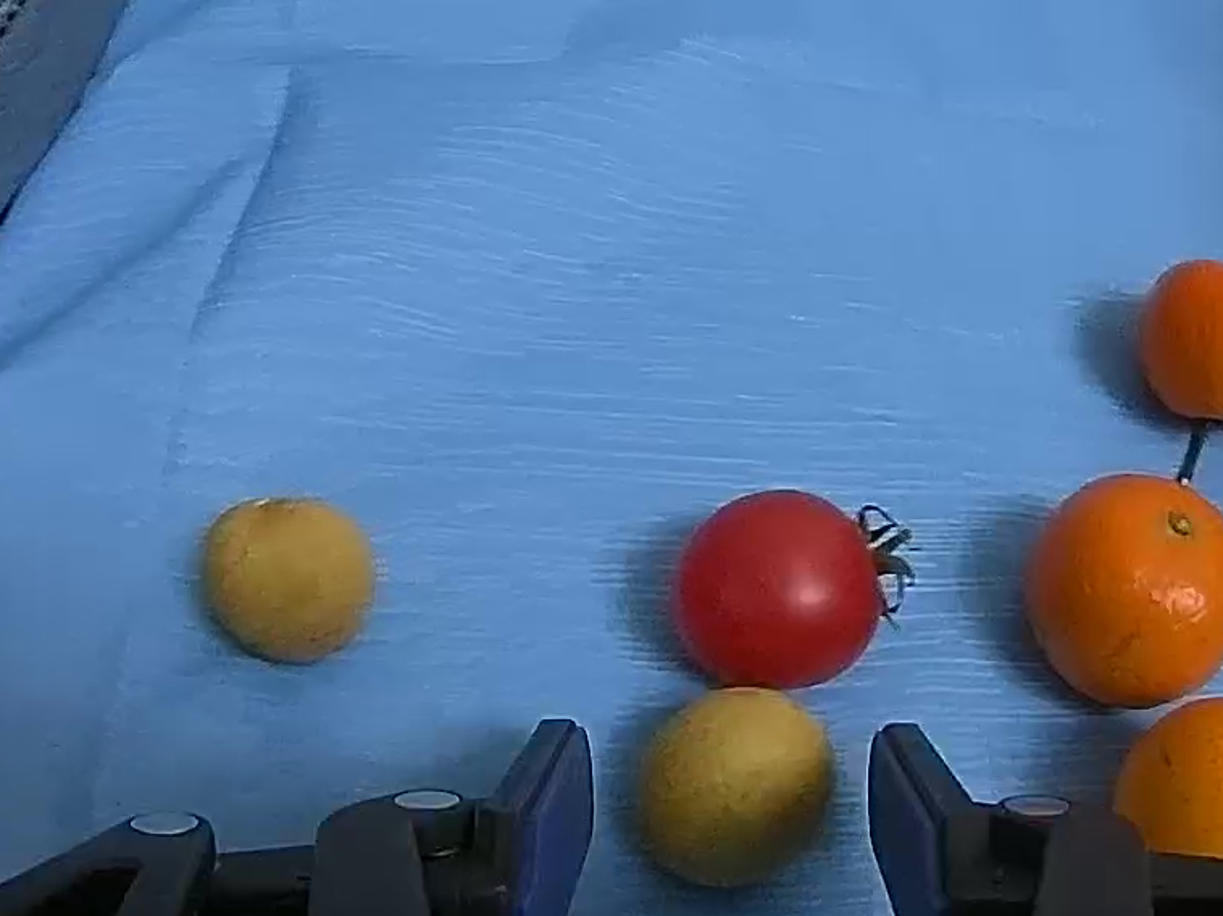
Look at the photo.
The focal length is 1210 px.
Could you tell me the width of the small yellow-brown fruit near x=738, y=768? -> About 1.1in
Quick one: the yellow-green fruit near x=289, y=565 or the blue sheet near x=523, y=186, which is farther out from the camera? -> The blue sheet
distance from camera to the red tomato near x=783, y=579? -> About 7.0in
